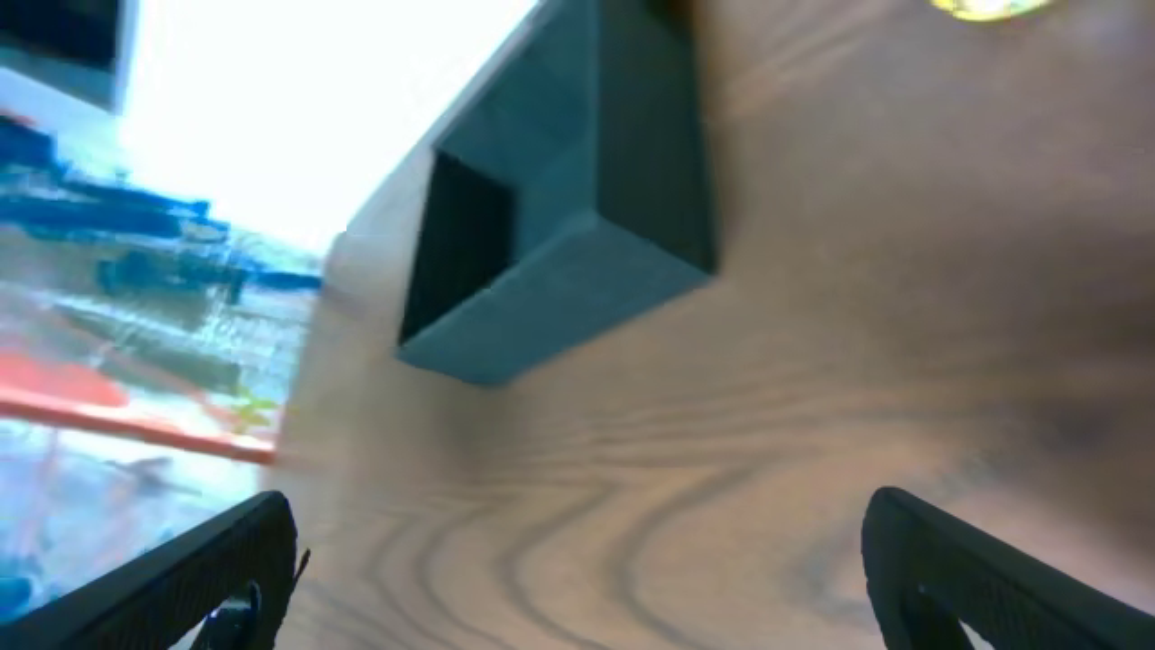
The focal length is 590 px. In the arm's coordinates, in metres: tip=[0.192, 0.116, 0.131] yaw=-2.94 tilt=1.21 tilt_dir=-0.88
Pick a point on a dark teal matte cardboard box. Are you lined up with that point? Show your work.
Dark teal matte cardboard box: pixel (567, 241)
Where the gripper would land if it went straight down: (953, 600)
Error right in the image ≈ -0.086 m
Error up in the image ≈ 0.147 m
Image right, in the arm's axes = (cos(yaw), sin(yaw)) = (cos(-2.94), sin(-2.94)) = (-0.980, -0.200)
Image up, in the arm's axes = (-sin(yaw), cos(yaw)) = (0.200, -0.980)
Move = error right · image right + error up · image up = -0.086 · (-0.980, -0.200) + 0.147 · (0.200, -0.980) = (0.114, -0.127) m
Goal = tip + move = (0.192, 0.116) + (0.114, -0.127) = (0.306, -0.011) m
Length of the move = √(0.114² + (-0.127)²) = 0.171 m
Lined up (within 0.02 m)? 0.171 ≥ 0.02, so no
